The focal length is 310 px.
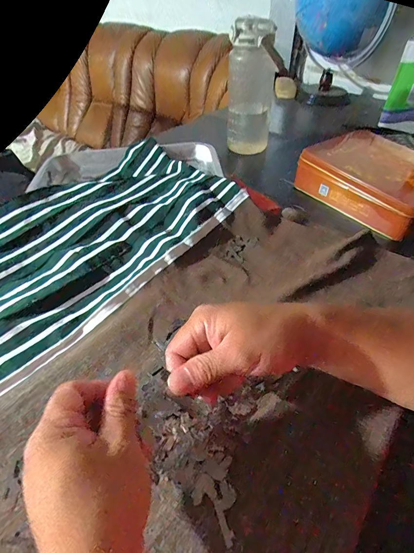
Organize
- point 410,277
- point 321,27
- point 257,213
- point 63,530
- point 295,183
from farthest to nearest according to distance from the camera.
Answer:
point 321,27 > point 295,183 > point 257,213 > point 410,277 > point 63,530

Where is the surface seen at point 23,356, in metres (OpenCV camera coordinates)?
(-0.205, 0.090, 0.351)

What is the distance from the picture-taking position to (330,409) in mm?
309

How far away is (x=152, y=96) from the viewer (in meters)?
1.582

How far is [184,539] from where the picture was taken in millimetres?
240

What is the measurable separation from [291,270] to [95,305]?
273mm

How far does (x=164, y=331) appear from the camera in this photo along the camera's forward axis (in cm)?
38.0

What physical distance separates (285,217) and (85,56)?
1822 millimetres

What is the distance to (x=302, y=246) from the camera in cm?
48.2

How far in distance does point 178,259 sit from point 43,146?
1727mm

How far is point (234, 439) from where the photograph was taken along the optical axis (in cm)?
29.1

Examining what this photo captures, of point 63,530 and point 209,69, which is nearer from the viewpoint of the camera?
point 63,530

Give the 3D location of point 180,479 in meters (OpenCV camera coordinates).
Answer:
(-0.022, 0.174, 0.269)

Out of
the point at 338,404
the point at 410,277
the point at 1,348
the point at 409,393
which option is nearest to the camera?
the point at 409,393

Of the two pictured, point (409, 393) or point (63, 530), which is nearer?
point (63, 530)

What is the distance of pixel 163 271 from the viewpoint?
0.438m

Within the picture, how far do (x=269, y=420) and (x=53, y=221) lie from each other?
43.3 cm

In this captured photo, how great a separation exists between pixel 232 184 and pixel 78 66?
5.825 ft

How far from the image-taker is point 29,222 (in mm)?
504

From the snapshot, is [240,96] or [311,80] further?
[311,80]

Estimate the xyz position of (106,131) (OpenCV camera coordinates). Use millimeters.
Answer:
(-574, -828, 1802)

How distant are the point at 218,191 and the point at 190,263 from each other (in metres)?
0.162

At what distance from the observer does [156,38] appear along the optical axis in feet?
4.667
